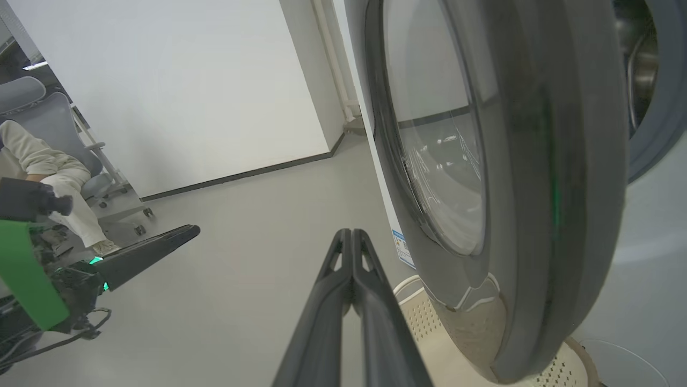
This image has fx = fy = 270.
camera depth of the spot at pixel (444, 360) (centimetres)	48.5
proximity winner the spot at pixel (614, 331) vs the spot at pixel (395, 265)	spot at pixel (614, 331)
range to the spot at pixel (570, 366) (centimetres)	33.3
